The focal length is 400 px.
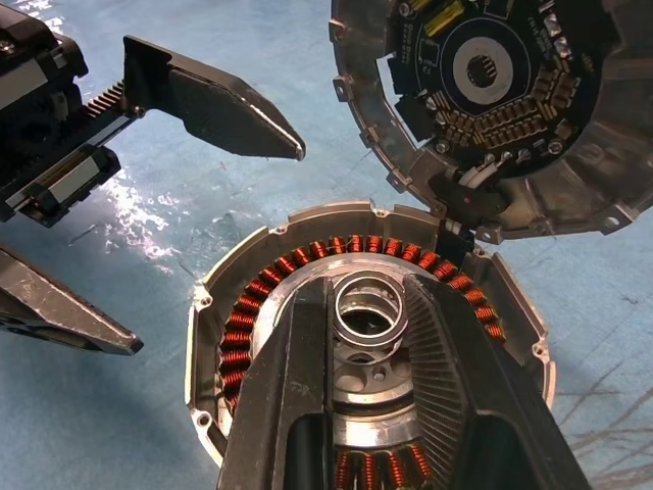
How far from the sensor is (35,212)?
0.451 ft

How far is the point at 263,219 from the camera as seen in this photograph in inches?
7.27

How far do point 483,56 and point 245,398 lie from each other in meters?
0.09

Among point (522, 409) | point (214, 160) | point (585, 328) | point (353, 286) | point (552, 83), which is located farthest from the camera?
point (214, 160)

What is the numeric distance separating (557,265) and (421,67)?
0.10m

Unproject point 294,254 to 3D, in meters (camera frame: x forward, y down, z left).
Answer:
(0.131, 0.003, 0.009)

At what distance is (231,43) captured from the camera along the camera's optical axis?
339 mm

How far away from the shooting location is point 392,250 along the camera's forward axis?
0.426 feet

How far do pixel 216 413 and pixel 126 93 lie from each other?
117 mm

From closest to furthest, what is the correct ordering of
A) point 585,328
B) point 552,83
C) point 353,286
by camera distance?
point 552,83, point 353,286, point 585,328

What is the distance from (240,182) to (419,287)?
5.46 inches

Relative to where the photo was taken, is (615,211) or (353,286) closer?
(615,211)

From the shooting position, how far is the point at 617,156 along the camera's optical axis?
0.261 feet

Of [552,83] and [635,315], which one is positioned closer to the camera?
[552,83]

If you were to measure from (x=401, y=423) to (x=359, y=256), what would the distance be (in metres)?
0.05

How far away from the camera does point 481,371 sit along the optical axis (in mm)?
64

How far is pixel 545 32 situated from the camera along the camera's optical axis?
80 millimetres

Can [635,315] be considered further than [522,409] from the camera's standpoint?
Yes

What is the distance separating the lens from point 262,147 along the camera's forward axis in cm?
13.6

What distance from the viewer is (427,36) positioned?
9.9 centimetres

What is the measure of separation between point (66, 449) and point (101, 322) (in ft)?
0.20

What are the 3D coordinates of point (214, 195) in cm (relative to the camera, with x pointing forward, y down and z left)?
(20.0, -2.5, 5.3)

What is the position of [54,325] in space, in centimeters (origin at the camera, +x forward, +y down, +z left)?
(8.7, 1.7, 5.8)
